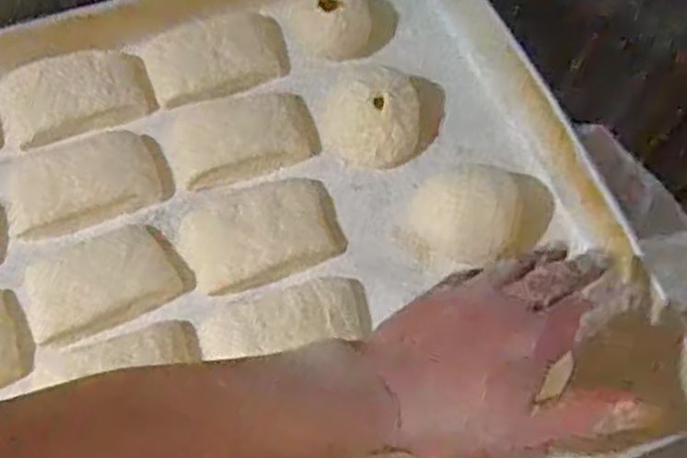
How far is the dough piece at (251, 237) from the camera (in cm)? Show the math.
Edge pixels: (183, 259), (335, 209)
Actual size ≈ 10.9 cm
Size in the image = sqrt((335 - 183)^2 + (259 - 209)^2) = 160 px
Focal length ≈ 740 px
Depth = focal length * actual size / size in the image = 740 * 10.9 / 160 = 50.4 cm
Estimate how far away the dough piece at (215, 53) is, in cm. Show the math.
Edge pixels: (148, 76), (283, 36)
Actual size ≈ 10.8 cm
Size in the image = sqrt((283 - 148)^2 + (76 - 36)^2) = 141 px
Depth = focal length * actual size / size in the image = 740 * 10.8 / 141 = 56.7 cm
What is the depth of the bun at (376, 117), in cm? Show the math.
Edge pixels: (373, 65), (373, 169)
Actual size ≈ 7.5 cm
Size in the image = 169 - 65 = 104 px
Depth = focal length * actual size / size in the image = 740 * 7.5 / 104 = 53.4 cm
